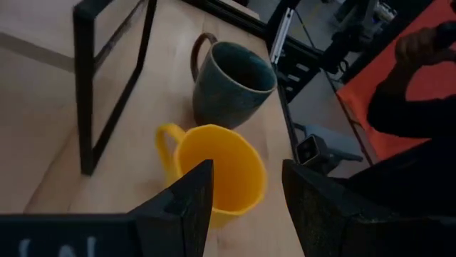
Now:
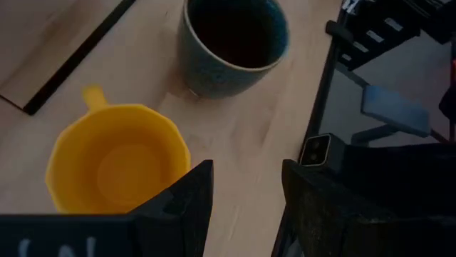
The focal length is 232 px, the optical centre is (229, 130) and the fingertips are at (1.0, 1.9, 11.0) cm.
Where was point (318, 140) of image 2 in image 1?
[305, 142]
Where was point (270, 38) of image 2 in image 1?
[259, 76]
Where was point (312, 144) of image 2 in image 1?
[302, 146]
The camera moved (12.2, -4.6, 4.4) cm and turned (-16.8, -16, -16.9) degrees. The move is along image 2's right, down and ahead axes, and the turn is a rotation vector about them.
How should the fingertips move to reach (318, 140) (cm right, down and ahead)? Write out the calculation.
In image 1: (305, 142)
Lens distortion: small
With the camera's turn undone = (305, 142) rotated by (16.8, 16, 16.9) degrees = (390, 106)
Disparity in x = 390 - 318 = 72 px
Pixels from centre = 390 - 229 = 161 px
Depth = (focal length · move right - pixels from centre · move ahead) / disparity = (232 · 12.2 - 161 · 4.4) / 72 = (2830.4 - 708.4) / 72 = 2122 / 72 = 29.5 cm
Right of the camera = (x - centre x) · depth / focal length = (318 - 229) · 29.5 / 232 = 11.3 cm
Down from the camera = (y - centre y) · depth / focal length = (140 - 130) · 29.5 / 232 = 1.3 cm
From the fingertips = (right, down, depth) - fingertips = (11.3, 1.3, 29.5) - (1.0, 1.9, 11.0) = (10.3, -0.6, 18.5) cm
Would the fingertips close on that exact spot? no
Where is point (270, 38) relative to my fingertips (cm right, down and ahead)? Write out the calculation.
In image 1: (259, 76)
Lens distortion: small
With the camera's turn undone = (259, 76) rotated by (16.8, 16, 16.9) degrees = (367, 13)
Disparity in x = 367 - 270 = 97 px
Pixels from centre = 367 - 229 = 138 px
Depth = (focal length · move right - pixels from centre · move ahead) / disparity = (232 · 12.2 - 138 · 4.4) / 97 = (2830.4 - 607.2) / 97 = 2223.2 / 97 = 22.9 cm
Right of the camera = (x - centre x) · depth / focal length = (270 - 229) · 22.9 / 232 = 4.0 cm
Down from the camera = (y - centre y) · depth / focal length = (38 - 130) · 22.9 / 232 = -9.1 cm
From the fingertips = (right, down, depth) - fingertips = (4.0, -9.1, 22.9) - (1.0, 1.9, 11.0) = (3.0, -11.0, 11.9) cm
Would the fingertips close on that exact spot? no
